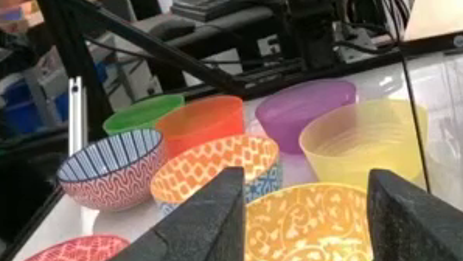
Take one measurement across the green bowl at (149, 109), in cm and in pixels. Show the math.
True span ≈ 12.6 cm
Edge pixels: (106, 130), (184, 99)
Span in pixels = √((184 − 106)² + (130 − 99)²) = 84 px
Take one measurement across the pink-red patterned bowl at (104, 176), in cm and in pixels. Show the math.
True span ≈ 11.5 cm
Edge pixels: (65, 190), (165, 157)
Span in pixels = √((165 − 65)² + (190 − 157)²) = 105 px
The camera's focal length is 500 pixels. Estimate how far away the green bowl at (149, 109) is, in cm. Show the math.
Depth = focal length × true span / span in pixels = 500 × 12.6 / 84 = 75.0 cm
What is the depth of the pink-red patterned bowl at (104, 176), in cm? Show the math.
Depth = focal length × true span / span in pixels = 500 × 11.5 / 105 = 54.8 cm
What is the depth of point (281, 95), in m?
0.665
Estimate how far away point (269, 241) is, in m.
0.389
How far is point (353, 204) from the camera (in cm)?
37.5
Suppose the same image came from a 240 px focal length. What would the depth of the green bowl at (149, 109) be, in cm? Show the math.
Depth = focal length × true span / span in pixels = 240 × 12.6 / 84 = 36.0 cm
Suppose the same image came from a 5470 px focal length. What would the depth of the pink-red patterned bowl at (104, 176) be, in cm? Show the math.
Depth = focal length × true span / span in pixels = 5470 × 11.5 / 105 = 599.1 cm
